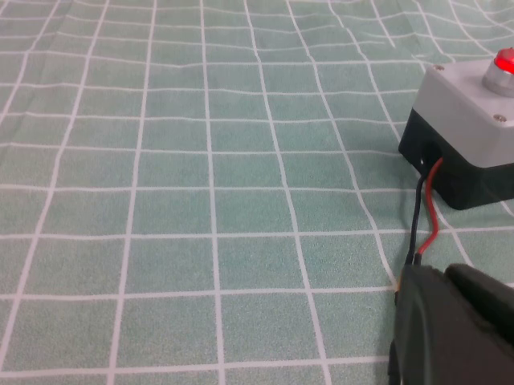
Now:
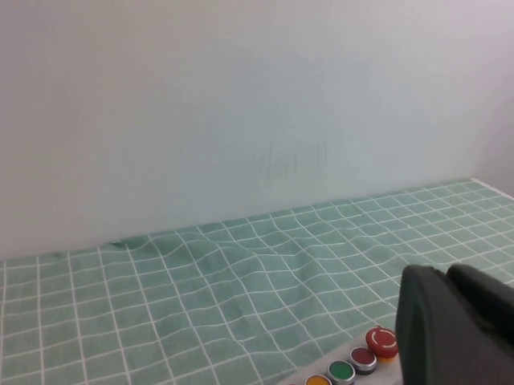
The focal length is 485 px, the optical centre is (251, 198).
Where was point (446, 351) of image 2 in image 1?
on the gripper
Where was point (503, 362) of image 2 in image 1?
on the gripper
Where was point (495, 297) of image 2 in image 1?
on the gripper
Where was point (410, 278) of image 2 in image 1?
on the gripper
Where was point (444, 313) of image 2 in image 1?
on the gripper
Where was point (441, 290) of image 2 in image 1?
on the gripper
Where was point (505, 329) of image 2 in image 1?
on the gripper
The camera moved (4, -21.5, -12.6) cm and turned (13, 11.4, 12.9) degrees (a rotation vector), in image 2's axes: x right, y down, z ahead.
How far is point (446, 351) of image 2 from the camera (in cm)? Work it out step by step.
In image 1: it moves with the camera, so can't triangulate
Depth by eye ≈ 7.9 cm
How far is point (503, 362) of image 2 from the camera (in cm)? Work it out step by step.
In image 1: it moves with the camera, so can't triangulate
Depth by eye ≈ 7.5 cm
